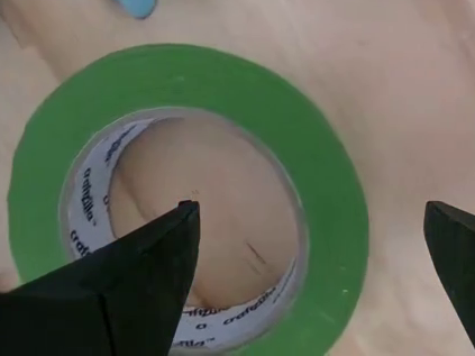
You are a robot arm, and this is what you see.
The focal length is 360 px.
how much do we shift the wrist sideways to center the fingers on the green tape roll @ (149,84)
left 0.049 m
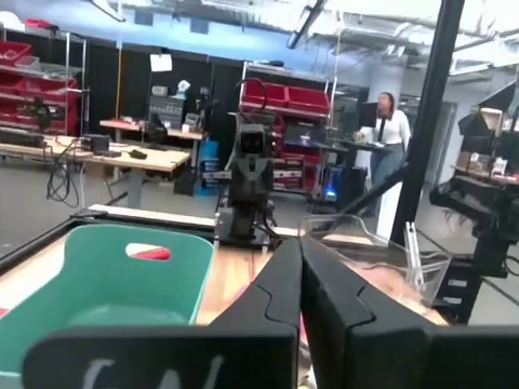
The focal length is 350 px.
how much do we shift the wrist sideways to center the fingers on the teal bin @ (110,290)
left 0.227 m
